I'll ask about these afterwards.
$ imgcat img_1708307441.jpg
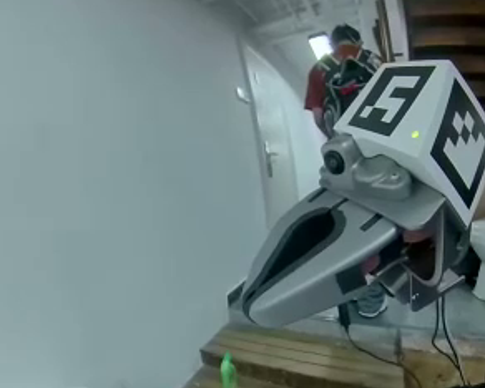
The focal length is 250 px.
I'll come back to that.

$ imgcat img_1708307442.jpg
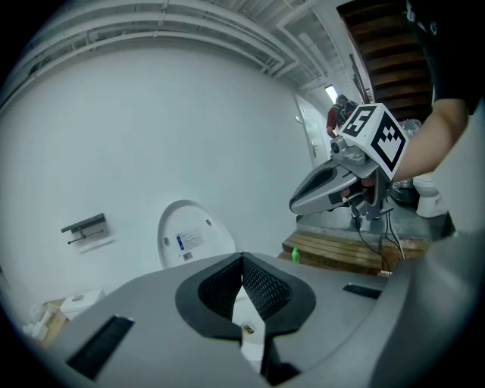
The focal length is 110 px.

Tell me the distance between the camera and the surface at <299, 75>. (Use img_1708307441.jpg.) 407.7 centimetres
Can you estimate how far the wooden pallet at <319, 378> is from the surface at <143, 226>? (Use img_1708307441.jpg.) 106.8 centimetres
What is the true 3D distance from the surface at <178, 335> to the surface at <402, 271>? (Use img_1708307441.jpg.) 120.8 centimetres
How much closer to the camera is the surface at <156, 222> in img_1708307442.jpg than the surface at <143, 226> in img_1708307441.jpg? 41.8 centimetres
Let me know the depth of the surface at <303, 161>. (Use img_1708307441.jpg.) 375.1 centimetres
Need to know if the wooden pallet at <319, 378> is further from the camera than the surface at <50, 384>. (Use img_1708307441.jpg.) Yes
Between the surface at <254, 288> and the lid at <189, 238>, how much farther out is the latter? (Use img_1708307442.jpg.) 54.0 centimetres
